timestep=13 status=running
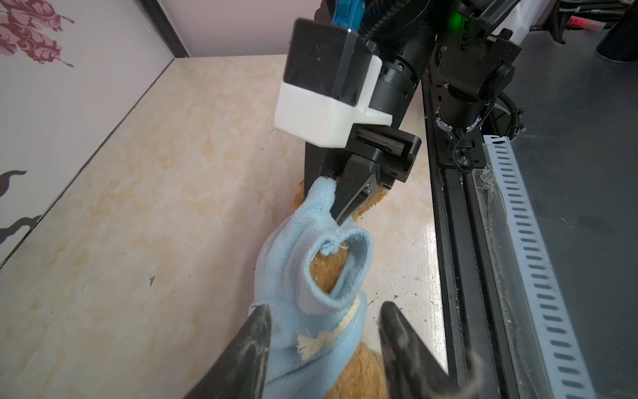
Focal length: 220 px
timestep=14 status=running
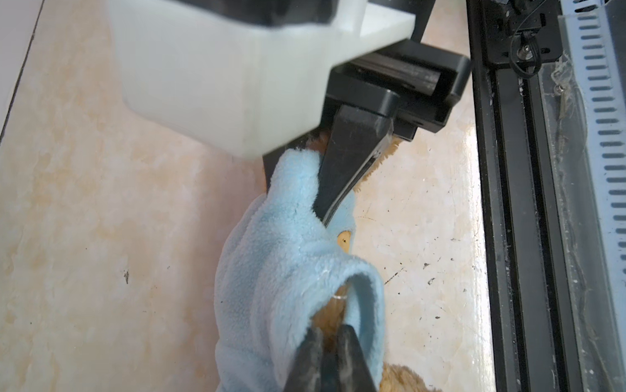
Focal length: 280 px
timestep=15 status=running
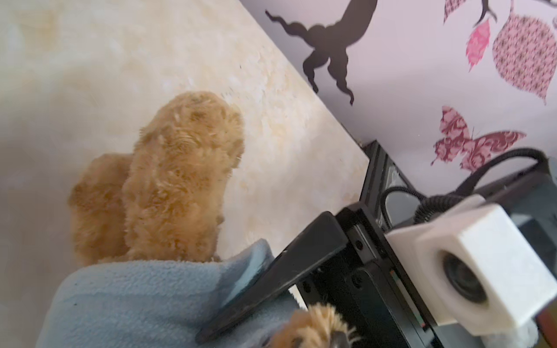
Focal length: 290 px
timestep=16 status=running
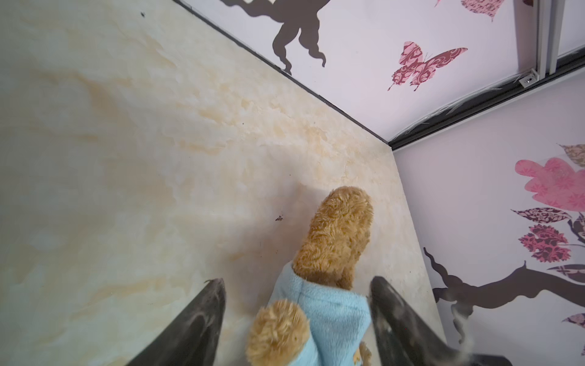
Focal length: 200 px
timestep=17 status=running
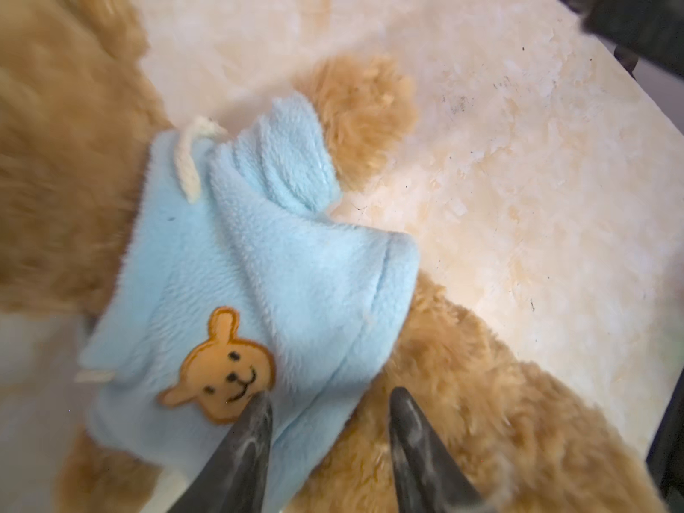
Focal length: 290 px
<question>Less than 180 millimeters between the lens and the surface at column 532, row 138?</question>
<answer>No</answer>
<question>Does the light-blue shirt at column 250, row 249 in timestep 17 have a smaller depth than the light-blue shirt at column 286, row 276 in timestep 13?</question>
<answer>Yes</answer>
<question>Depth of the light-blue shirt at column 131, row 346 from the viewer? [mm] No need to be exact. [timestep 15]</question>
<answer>122 millimeters</answer>
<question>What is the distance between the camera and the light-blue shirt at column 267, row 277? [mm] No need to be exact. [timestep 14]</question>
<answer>106 millimeters</answer>
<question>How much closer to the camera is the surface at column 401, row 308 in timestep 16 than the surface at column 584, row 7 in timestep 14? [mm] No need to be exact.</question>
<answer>205 millimeters</answer>
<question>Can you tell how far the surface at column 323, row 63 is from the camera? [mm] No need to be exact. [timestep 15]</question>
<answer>634 millimeters</answer>
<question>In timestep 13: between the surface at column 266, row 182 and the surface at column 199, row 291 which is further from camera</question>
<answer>The surface at column 266, row 182</answer>
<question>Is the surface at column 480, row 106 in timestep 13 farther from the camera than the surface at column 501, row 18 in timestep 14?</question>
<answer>Yes</answer>
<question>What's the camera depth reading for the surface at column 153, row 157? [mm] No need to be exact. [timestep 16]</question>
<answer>219 millimeters</answer>
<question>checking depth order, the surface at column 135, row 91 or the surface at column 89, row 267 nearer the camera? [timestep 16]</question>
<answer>The surface at column 89, row 267</answer>
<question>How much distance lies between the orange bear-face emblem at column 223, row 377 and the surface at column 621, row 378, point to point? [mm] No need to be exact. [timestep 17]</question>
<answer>313 millimeters</answer>
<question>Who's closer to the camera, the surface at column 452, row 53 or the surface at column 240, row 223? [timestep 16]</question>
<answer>The surface at column 240, row 223</answer>
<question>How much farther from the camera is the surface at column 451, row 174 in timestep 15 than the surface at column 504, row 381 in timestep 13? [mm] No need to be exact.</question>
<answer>418 millimeters</answer>
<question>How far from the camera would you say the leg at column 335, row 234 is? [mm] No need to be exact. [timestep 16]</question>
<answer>231 millimeters</answer>
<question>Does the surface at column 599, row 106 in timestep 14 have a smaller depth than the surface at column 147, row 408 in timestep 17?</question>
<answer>No</answer>
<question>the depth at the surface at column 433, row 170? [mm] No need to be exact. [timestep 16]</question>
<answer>732 millimeters</answer>
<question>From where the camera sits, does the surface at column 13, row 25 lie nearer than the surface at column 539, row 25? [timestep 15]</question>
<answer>Yes</answer>
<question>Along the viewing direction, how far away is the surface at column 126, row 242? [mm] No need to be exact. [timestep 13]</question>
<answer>374 millimeters</answer>
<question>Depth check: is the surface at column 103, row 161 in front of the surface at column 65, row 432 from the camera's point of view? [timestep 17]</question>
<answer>Yes</answer>
